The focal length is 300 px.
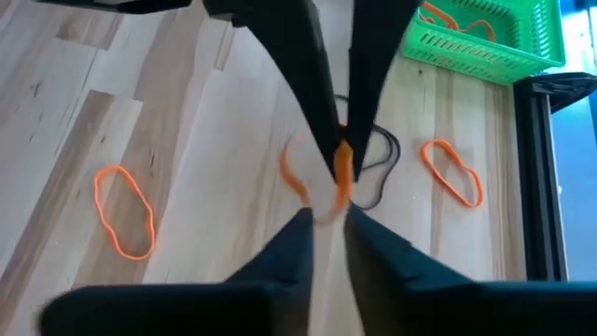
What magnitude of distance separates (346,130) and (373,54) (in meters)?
0.028

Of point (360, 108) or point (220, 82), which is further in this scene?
point (220, 82)

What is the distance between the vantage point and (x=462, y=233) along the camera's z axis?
271mm

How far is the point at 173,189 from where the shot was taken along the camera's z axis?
238mm

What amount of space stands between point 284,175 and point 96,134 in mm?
154

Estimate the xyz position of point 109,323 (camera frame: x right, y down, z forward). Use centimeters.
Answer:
(-2.2, 1.8, 3.4)

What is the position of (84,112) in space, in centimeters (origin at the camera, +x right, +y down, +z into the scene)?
(-17.9, -4.4, 24.3)

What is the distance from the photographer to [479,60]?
0.295 meters

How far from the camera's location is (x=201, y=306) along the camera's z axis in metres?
0.034

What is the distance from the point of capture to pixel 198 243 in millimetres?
230

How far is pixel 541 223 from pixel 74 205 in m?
0.388

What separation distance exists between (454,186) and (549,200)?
0.088 m

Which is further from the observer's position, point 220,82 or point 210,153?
point 220,82

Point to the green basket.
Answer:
(482, 39)

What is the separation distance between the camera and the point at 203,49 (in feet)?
0.918

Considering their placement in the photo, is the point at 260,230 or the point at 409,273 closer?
the point at 409,273

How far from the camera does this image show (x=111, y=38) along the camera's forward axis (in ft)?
0.874

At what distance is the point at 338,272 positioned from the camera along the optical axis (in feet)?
0.796
